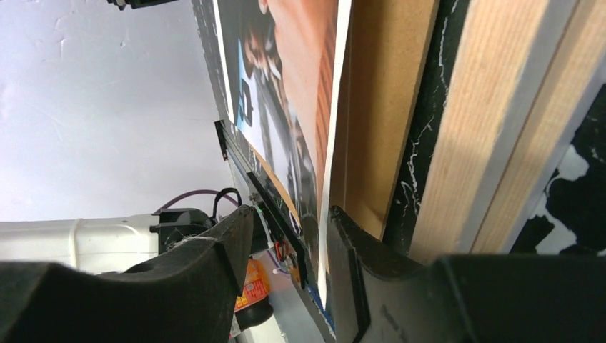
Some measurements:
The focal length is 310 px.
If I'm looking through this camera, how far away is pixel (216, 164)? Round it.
about 69 centimeters
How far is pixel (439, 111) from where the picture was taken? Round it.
about 10 centimeters
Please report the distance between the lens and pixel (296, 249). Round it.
about 35 centimeters
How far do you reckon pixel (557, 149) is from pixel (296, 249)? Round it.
about 30 centimeters
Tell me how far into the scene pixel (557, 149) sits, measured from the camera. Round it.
about 7 centimeters
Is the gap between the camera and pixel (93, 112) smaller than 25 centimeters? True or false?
false
